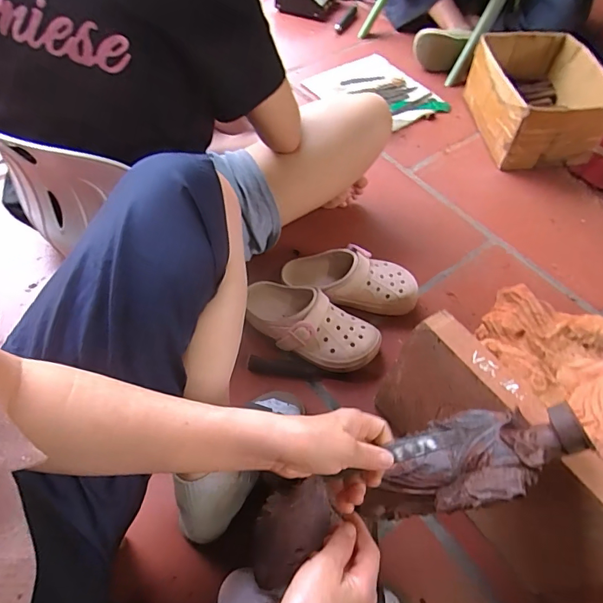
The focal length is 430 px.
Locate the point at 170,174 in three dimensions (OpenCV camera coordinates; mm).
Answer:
(-115, -111, 388)

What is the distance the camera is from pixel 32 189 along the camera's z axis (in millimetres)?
650

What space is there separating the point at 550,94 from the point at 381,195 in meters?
0.59

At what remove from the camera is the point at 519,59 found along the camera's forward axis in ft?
3.62

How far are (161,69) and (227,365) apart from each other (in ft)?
1.10

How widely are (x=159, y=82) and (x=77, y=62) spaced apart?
3.30 inches

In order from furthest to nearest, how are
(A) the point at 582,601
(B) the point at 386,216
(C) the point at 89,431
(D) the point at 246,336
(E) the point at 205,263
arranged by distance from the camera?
(B) the point at 386,216 > (D) the point at 246,336 > (A) the point at 582,601 > (E) the point at 205,263 > (C) the point at 89,431

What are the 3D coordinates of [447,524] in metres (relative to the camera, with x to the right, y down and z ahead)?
(0.210, 0.320, 0.591)

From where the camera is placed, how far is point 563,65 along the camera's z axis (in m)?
1.11

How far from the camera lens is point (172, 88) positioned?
51.1 cm

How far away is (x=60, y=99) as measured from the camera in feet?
1.67

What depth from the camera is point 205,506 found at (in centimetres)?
48.4

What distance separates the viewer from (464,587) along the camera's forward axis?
53.8cm

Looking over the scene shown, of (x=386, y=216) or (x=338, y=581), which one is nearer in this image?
(x=338, y=581)

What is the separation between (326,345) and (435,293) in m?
0.26

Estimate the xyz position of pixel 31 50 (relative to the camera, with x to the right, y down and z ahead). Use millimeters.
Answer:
(-290, -267, 484)

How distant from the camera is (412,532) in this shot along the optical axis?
1.895 feet

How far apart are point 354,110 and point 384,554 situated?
0.67 metres

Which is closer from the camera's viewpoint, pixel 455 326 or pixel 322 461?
pixel 322 461

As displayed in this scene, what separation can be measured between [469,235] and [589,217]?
0.30m

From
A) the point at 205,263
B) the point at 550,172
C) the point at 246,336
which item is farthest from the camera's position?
the point at 550,172

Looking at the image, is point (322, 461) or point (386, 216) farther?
point (386, 216)

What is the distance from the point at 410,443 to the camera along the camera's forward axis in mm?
397
